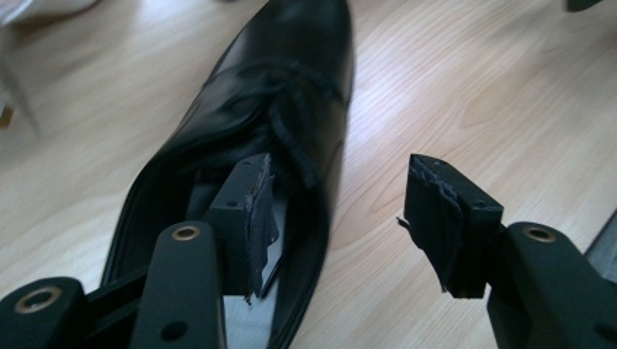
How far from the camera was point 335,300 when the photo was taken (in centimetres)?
19.8

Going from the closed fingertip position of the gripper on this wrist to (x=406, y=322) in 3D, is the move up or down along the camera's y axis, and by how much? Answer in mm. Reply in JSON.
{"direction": "down", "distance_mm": 88}

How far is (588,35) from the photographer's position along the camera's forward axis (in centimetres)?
30.8

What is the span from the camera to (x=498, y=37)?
0.291 metres

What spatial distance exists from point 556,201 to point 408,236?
129 mm

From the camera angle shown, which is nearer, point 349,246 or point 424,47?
point 349,246

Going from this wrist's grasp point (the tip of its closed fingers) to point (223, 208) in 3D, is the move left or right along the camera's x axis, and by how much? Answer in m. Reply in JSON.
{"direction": "left", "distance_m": 0.030}

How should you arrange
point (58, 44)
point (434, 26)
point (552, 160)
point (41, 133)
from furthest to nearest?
point (434, 26)
point (552, 160)
point (58, 44)
point (41, 133)

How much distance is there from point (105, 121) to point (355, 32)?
20.8cm

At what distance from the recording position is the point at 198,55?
243mm

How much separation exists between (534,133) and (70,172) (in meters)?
0.350

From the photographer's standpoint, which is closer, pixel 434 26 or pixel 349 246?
pixel 349 246

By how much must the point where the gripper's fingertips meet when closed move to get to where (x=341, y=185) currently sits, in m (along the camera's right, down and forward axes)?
(0.013, 0.002, 0.111)

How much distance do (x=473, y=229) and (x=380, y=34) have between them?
0.797ft

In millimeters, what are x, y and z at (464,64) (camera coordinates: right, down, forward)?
(139, -96, 275)

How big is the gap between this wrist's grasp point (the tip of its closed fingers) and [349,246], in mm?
108

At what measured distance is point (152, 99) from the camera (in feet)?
0.743

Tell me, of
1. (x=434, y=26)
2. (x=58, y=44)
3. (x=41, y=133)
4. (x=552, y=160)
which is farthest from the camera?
(x=434, y=26)

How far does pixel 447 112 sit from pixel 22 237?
0.306 meters

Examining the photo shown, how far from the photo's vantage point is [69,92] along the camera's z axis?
220 millimetres

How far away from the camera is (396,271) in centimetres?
21.0

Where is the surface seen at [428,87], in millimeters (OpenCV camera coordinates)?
(101, -72, 262)

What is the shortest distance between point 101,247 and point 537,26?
412 mm

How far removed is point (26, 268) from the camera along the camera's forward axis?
0.182 meters

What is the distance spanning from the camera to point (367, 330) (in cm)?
19.5

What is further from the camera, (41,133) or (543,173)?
(543,173)

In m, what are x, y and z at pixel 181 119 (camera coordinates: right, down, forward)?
(-0.089, -0.038, 0.223)
